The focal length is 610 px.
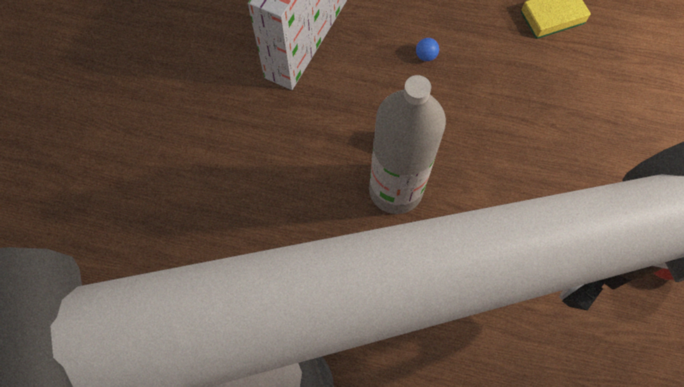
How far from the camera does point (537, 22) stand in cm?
107.0

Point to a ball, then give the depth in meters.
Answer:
[427,49], 1.041 meters

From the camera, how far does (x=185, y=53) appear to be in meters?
1.082

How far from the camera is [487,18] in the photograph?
3.638 feet

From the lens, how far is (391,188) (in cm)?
87.6

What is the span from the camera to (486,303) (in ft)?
1.300

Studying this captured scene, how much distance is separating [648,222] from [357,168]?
59.3 centimetres

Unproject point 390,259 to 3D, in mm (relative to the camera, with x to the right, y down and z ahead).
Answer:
(29, 40, 365)

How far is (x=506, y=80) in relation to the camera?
1060mm

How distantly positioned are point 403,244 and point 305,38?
696 millimetres

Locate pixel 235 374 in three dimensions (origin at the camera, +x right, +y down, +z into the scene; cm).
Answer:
(-5.9, 9.9, 33.4)

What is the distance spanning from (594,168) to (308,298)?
795 mm

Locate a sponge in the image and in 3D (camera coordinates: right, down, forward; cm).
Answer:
(553,15), at (37.4, -31.5, 107.5)

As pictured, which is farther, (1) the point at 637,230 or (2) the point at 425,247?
(1) the point at 637,230

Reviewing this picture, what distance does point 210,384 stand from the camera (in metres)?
0.332

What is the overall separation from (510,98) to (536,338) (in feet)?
1.331

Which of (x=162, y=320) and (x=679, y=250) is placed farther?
(x=679, y=250)

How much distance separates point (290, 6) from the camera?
884 millimetres

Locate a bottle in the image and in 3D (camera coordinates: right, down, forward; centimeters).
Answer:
[405,146], at (7.8, -5.8, 75.0)
